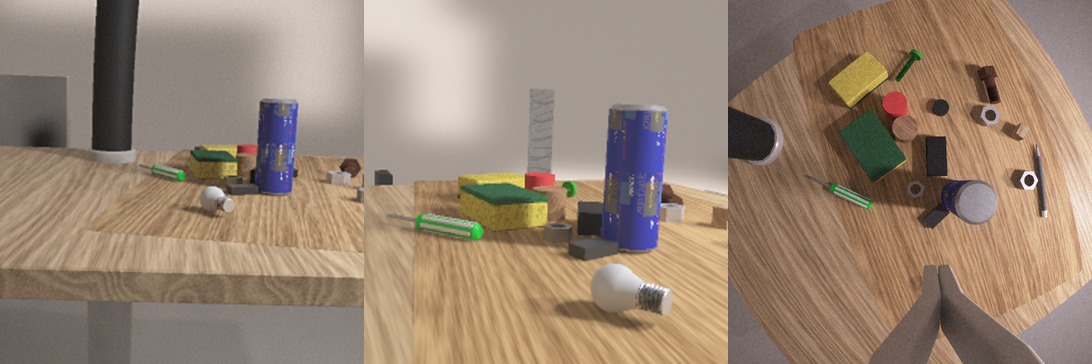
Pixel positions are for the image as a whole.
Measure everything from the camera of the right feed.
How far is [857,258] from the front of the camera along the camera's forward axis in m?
0.407

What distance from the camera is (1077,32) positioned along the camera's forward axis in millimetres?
1284

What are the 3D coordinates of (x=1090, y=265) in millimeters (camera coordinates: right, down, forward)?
(394, 183, 408)

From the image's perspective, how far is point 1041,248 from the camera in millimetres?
407

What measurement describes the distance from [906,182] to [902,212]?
2.02 inches

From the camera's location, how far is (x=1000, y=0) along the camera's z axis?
40.7cm

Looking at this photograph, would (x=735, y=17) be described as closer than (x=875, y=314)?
No

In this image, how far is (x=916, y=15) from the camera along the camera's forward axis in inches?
15.99

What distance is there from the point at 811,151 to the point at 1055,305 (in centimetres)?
57.6

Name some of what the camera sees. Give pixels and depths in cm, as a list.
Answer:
- screwdriver (848, 194): 38.9 cm
- cylinder (904, 129): 37.2 cm
- nut (917, 194): 39.3 cm
- block (936, 215): 39.5 cm
- can (970, 200): 27.3 cm
- sponge (872, 146): 37.2 cm

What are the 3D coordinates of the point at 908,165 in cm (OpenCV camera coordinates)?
(-0.2, -2.8, 40.6)

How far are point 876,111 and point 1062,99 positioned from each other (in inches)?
14.58

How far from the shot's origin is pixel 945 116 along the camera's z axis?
0.407 metres

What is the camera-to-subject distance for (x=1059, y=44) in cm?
128.3

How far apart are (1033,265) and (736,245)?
596mm

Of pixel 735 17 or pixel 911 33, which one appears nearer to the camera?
pixel 911 33

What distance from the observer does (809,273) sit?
406 mm
